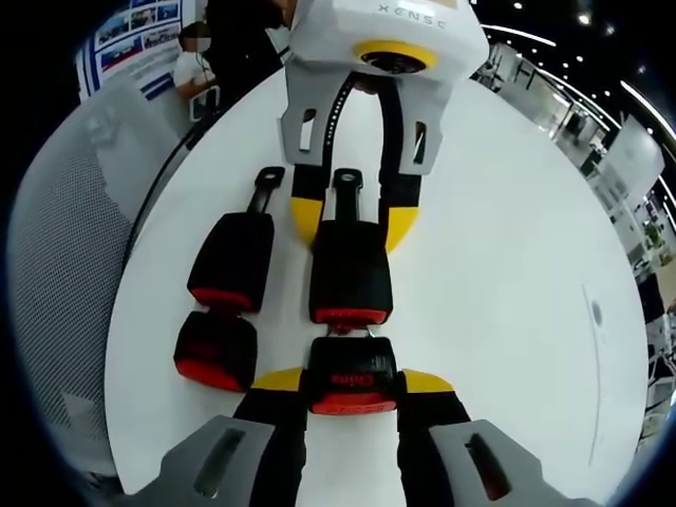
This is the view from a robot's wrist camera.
**Question:** At what distance from the camera does pixel [290, 144] appear?
(A) 0.012m
(B) 0.116m
(C) 0.025m
(D) 0.054m
**Answer:** B

**Question:** Say whether pixel [316, 106] is located less than 0.05m from the camera that shot this.
(A) No
(B) Yes
**Answer:** A

**Question:** need distance pixel [402, 212] to pixel [198, 109]
(A) 3.221m
(B) 1.897m
(C) 1.117m
**Answer:** B

**Question:** How far is pixel [198, 109] from me, looking through this camera?
(A) 3.477m
(B) 1.984m
(C) 1.131m
(D) 0.645m
**Answer:** C

**Question:** What's the z-distance of pixel [430, 89] from the camera?
(A) 0.049m
(B) 0.095m
**Answer:** B

**Question:** please estimate depth for pixel [402, 212]
(A) 0.015m
(B) 0.070m
(C) 0.033m
(D) 0.151m
**Answer:** D

**Question:** distance from camera to pixel [281, 377]?
(A) 0.021m
(B) 0.043m
(C) 0.090m
**Answer:** C

**Question:** I want to know how far pixel [454, 302] is from the camera.
(A) 0.167m
(B) 0.113m
(C) 0.076m
(D) 0.051m
**Answer:** A

